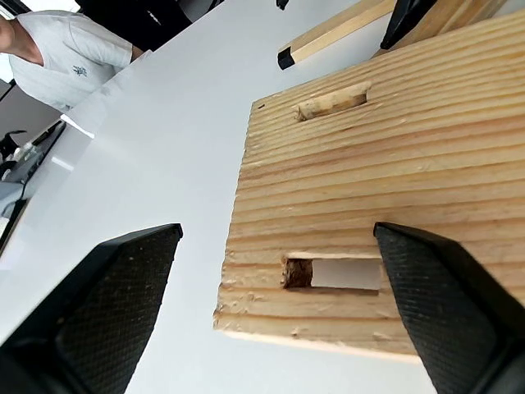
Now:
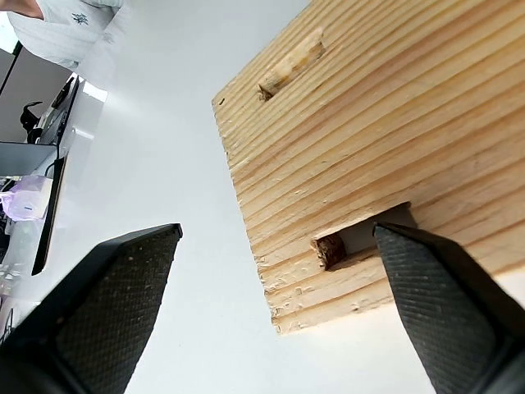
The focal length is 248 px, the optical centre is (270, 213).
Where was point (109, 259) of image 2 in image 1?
on the gripper
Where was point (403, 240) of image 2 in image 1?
on the gripper
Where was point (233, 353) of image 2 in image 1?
out of view
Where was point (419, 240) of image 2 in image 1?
on the gripper
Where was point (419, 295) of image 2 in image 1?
on the gripper
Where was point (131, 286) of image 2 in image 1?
on the gripper
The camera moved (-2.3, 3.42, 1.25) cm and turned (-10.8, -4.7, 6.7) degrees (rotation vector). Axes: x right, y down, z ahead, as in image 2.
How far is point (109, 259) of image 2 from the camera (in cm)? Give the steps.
In image 1: it moves with the camera, so can't triangulate
Estimated depth ~ 6.2 cm
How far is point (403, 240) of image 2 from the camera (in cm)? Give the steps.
In image 1: it moves with the camera, so can't triangulate
Estimated depth ~ 7.5 cm
